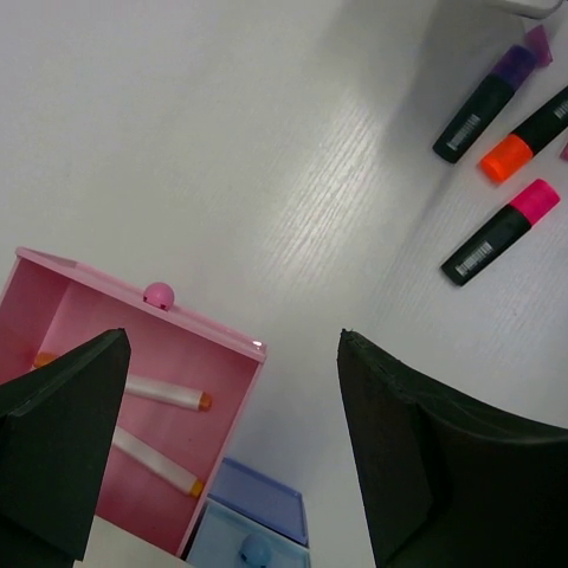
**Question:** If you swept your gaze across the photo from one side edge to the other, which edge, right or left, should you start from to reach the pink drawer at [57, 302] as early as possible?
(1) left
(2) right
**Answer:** 1

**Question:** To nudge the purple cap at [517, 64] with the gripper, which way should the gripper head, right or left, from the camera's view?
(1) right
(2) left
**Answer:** 1

